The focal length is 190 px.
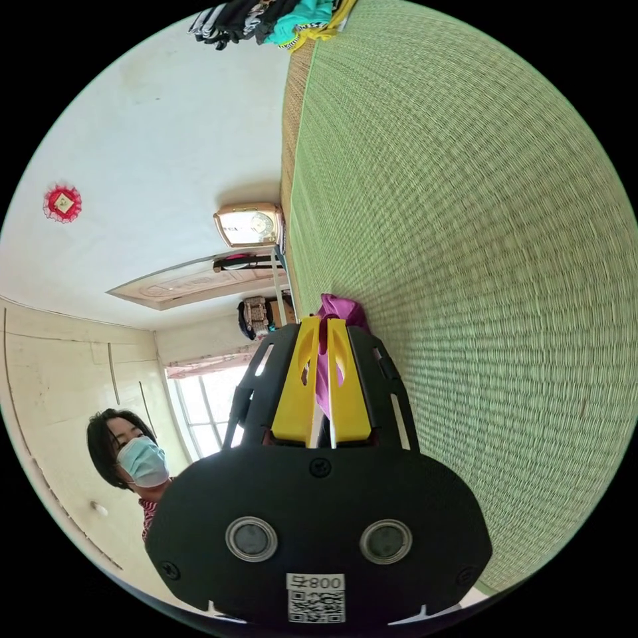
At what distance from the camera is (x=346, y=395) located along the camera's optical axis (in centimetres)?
7.3

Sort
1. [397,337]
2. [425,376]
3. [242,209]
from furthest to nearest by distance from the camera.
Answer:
[242,209]
[397,337]
[425,376]

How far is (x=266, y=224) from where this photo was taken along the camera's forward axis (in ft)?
2.383

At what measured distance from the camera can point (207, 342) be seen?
2.282m

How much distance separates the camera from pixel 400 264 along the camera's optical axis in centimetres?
10.9

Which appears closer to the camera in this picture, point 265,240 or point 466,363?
point 466,363

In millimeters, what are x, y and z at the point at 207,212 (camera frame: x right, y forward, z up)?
(-443, 596, 451)

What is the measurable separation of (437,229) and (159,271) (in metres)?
1.350

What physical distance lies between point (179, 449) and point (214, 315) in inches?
86.26

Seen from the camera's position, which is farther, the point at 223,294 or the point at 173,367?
the point at 173,367

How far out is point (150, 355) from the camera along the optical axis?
195.7cm

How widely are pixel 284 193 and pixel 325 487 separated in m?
0.670

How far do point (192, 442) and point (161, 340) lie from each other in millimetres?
1706

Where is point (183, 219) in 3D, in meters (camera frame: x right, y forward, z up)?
(-0.550, 0.573, 0.430)

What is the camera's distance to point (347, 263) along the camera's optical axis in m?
0.194

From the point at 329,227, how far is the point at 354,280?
0.299ft

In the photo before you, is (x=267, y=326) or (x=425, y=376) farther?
(x=267, y=326)

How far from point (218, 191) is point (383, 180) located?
681mm

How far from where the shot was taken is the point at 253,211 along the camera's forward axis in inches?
24.39

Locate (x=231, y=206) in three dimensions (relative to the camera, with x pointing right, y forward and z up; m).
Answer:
(-0.331, 0.590, 0.456)

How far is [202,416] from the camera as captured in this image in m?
2.384

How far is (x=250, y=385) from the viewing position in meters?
0.075

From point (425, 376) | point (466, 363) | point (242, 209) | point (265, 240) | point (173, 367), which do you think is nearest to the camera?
point (466, 363)
